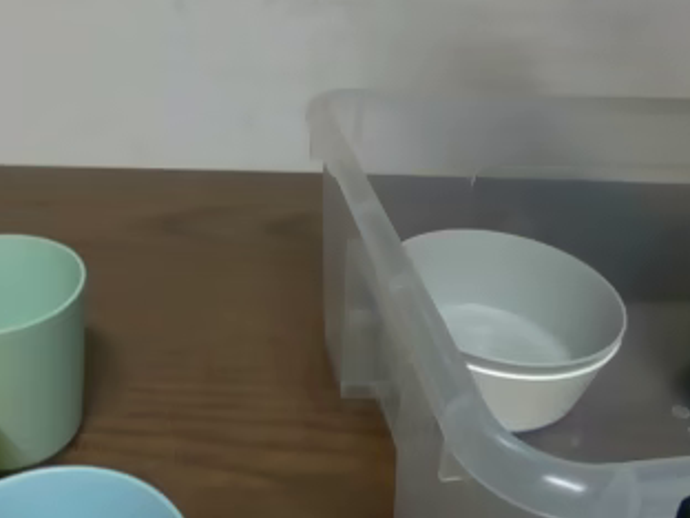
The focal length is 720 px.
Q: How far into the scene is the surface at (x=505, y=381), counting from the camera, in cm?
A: Approximately 30.9 centimeters
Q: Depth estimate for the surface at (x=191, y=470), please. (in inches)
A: Approximately 12.5 inches
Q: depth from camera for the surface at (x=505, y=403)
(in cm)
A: Approximately 31.8 centimeters
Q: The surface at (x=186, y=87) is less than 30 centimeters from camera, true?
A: No
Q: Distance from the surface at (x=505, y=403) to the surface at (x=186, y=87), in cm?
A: Approximately 37.1 centimeters
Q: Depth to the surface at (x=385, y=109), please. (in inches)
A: Approximately 14.6 inches
